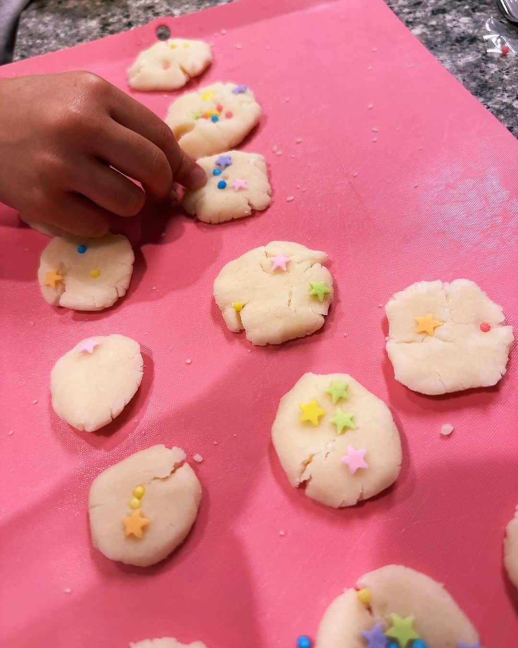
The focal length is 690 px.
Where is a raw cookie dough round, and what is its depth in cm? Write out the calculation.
Pixel: (336, 439)
Edges: (294, 385), (377, 492)
Span in the image = √((377 − 294)² + (492 − 385)²) = 135 px
Real span ≈ 4.8 cm
Distance = focal length × real span / span in the image = 690 × 4.8 / 135 = 24.5 cm
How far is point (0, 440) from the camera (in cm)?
26.7
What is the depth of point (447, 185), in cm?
29.7
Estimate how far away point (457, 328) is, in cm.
25.9
